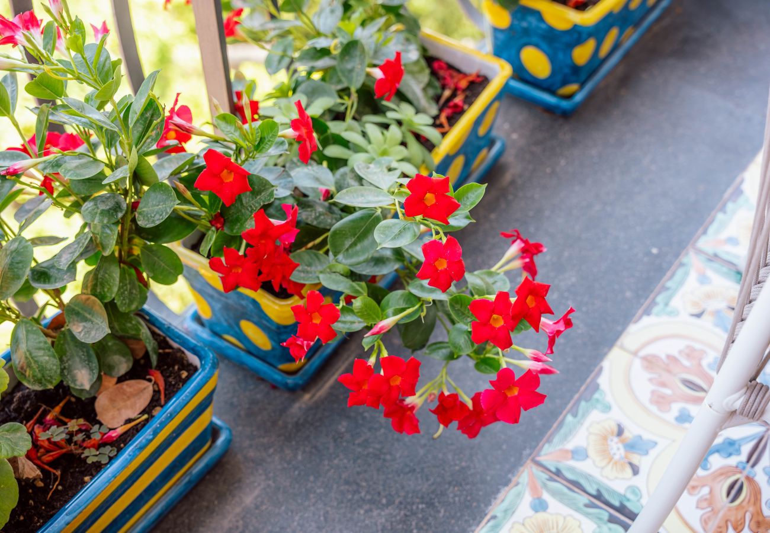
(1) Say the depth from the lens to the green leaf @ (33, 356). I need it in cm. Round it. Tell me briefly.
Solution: Estimated at 91 cm.
